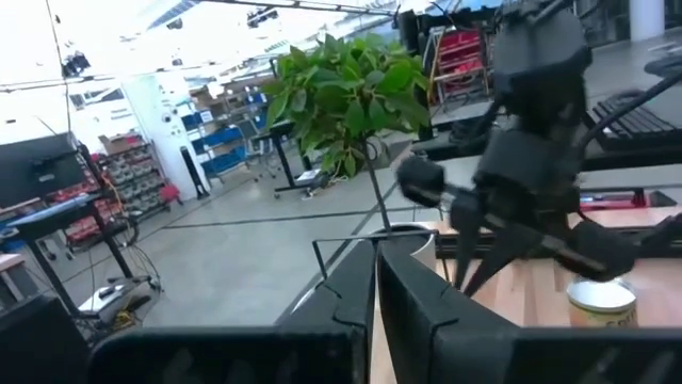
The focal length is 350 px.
Q1. The surface at (82, 278) vs the surface at (113, 62): is the first one nearer the camera?
A. Yes
B. No
A1. A

Q2. The surface at (552, 318) vs the surface at (218, 191): is the first one nearer the camera?
A. Yes
B. No
A2. A

Q3. How far from the surface at (128, 31) is the surface at (654, 20)?
A. 4.89 m
B. 7.70 m
C. 3.11 m
D. 12.13 m
A3. B

Q4. Calculate the distance from the surface at (113, 62) to the surface at (82, 278).
A. 6.82 m
B. 3.18 m
A4. B

